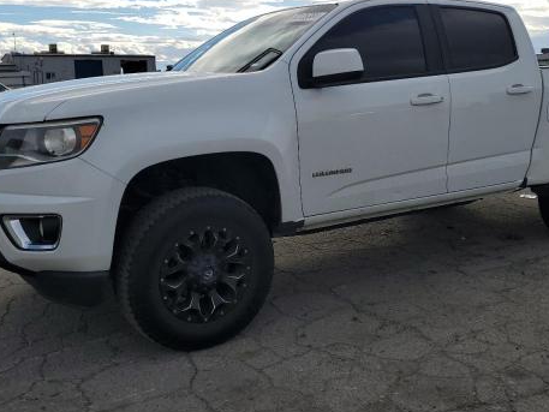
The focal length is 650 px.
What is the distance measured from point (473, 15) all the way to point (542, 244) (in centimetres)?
195

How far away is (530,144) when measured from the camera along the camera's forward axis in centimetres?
473

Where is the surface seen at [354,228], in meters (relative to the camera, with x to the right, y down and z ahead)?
(0.76, 0.21, 6.10)

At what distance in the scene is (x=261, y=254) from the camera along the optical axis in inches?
139

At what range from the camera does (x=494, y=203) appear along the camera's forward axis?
6866 mm

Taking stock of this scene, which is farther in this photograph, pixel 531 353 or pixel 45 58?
pixel 45 58

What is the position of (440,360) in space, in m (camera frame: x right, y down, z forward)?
(0.83, 0.77, 3.25)

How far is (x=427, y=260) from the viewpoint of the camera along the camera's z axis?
499 centimetres

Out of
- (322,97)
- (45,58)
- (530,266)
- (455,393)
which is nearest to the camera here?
(455,393)

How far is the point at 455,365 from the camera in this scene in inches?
126

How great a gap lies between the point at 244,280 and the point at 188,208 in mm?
535

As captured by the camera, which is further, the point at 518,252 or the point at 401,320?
the point at 518,252

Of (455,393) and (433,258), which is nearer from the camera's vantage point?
(455,393)

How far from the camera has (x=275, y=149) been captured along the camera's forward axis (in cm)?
356

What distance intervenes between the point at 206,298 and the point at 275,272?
1.44m

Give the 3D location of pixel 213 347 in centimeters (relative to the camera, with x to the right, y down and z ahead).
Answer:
(-33, 76, 352)

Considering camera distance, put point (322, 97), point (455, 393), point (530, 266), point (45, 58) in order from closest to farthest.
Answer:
point (455, 393) < point (322, 97) < point (530, 266) < point (45, 58)

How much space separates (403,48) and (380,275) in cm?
161

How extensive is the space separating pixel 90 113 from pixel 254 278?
121cm

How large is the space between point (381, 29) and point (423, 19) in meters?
0.39

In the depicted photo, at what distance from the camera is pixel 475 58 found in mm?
4472

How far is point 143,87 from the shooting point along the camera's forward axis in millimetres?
3303

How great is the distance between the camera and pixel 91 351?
3564mm
